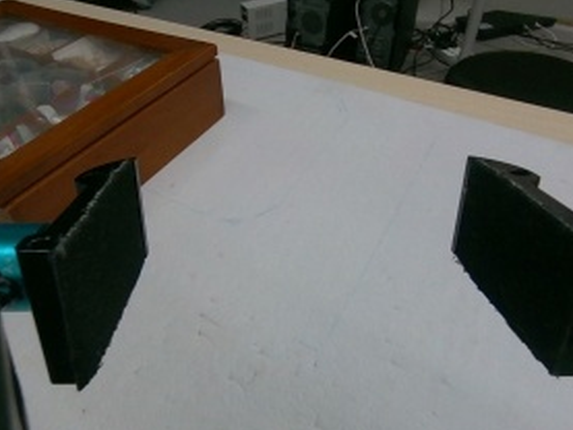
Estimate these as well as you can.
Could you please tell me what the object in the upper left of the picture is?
It is a brown wooden box with a clear panel in its lid.
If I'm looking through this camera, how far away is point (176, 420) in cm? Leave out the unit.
20.2
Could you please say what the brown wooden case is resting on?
The brown wooden case is resting on the white surface.
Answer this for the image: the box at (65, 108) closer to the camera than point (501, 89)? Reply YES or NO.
YES.
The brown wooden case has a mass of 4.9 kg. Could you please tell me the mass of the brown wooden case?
The brown wooden case has a mass of 4.9 kg.
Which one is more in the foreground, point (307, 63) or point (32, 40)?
point (32, 40)
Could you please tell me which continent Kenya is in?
Africa
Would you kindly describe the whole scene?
Two black gripper fingers reach over a white, slightly marked surface with a light wooden edge. A brown wooden case with a clear top sits at the left. In the background there are dark computer-like units, cables and a dark rounded object.
